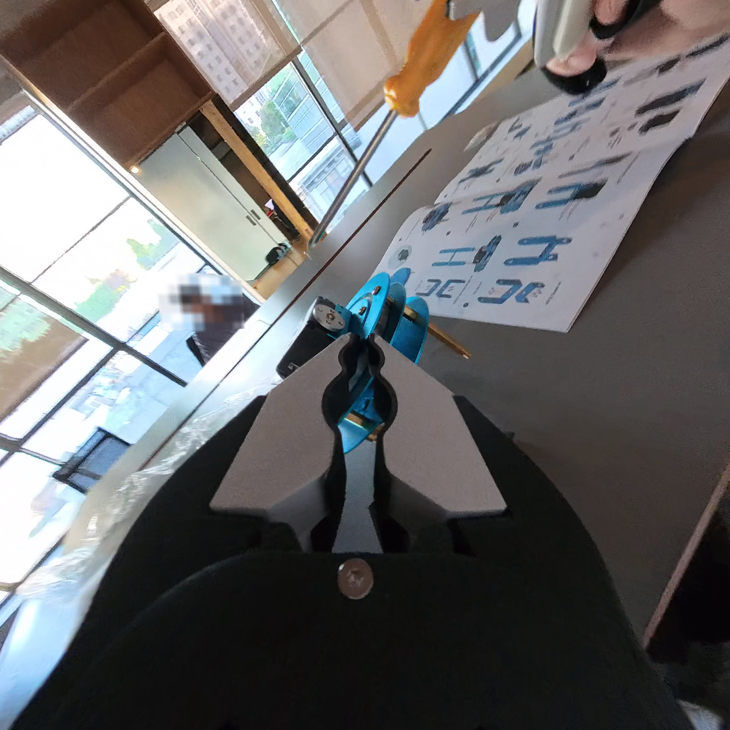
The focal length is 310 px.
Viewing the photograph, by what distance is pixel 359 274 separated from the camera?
49.0cm

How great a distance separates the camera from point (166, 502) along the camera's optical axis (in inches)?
2.59

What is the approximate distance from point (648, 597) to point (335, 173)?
4.43 metres

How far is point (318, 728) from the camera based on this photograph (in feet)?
0.12

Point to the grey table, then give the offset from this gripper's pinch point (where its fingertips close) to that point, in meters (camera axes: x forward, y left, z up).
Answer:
(553, 395), offset (0.032, -0.114, -0.033)

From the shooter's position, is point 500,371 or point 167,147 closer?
point 500,371

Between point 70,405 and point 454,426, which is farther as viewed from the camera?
point 70,405

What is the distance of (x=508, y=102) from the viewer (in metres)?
0.56

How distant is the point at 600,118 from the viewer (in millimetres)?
338

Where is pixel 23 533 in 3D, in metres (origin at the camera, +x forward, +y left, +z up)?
(2.947, 3.287, -1.619)

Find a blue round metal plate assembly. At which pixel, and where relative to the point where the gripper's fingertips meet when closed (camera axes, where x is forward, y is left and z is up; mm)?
(395, 316), offset (5, -16, 11)

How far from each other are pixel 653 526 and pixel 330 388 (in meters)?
0.15

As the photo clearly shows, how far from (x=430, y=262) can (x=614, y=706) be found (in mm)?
364

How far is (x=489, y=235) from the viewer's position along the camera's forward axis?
12.39 inches

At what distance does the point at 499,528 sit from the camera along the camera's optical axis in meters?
0.06

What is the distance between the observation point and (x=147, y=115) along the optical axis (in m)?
2.47

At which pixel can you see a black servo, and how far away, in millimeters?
[311, 335], 170 millimeters

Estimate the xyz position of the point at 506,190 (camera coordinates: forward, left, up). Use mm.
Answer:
(340, -157, 194)

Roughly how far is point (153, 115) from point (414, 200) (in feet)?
10.43

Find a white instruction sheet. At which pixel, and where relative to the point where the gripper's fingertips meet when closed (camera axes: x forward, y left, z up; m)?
[553,221], offset (0.116, -0.166, 0.112)

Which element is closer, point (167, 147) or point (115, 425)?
point (167, 147)
